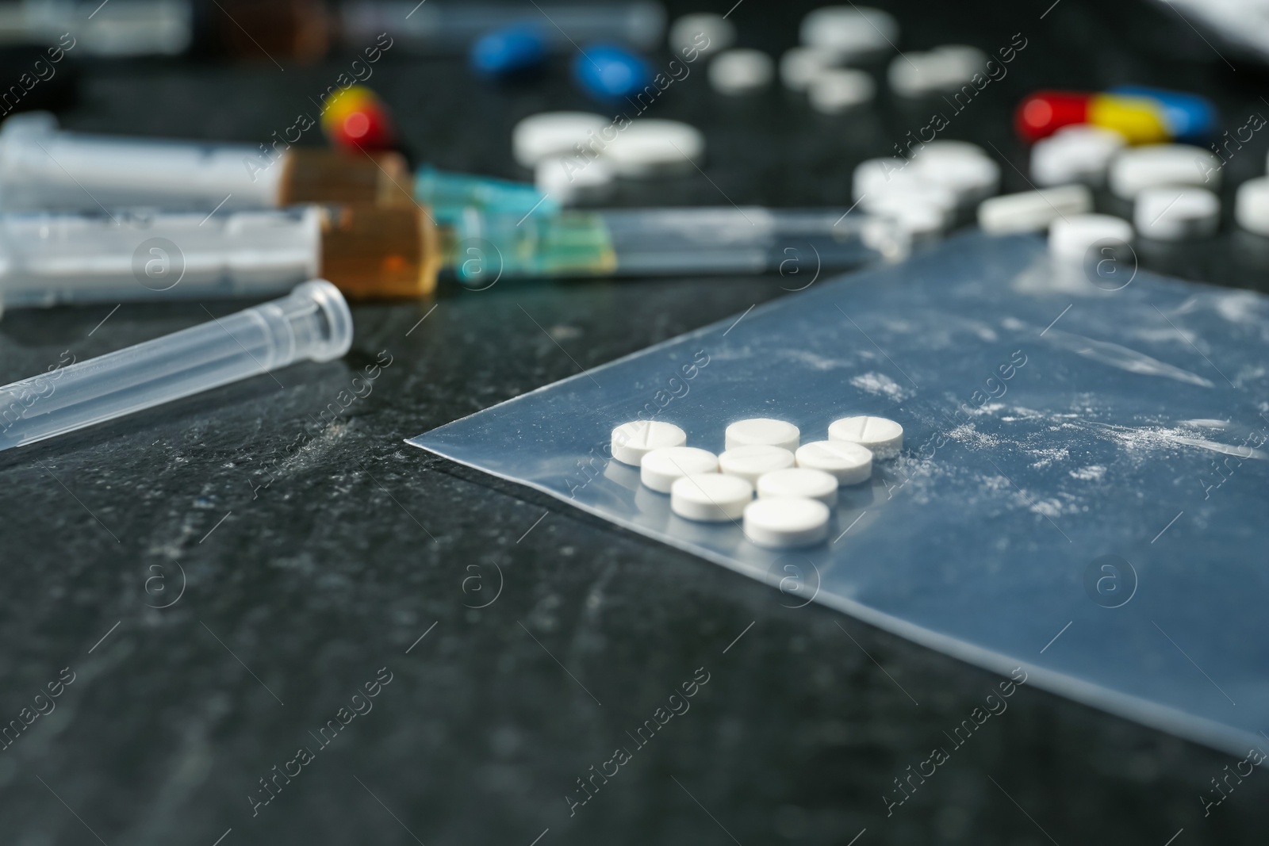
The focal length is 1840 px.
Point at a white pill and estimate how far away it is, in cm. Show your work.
Pixel: (1033, 208)
Opposite edges: (979, 220), (1091, 197)
Size in the image = √((1091 - 979)² + (220 - 197)²) = 114 px
Actual size ≈ 1.3 cm
Depth = focal length × actual size / size in the image = 1840 × 1.3 / 114 = 21.0 cm
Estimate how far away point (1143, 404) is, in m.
0.166
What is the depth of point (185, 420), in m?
0.164
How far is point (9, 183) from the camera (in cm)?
19.8
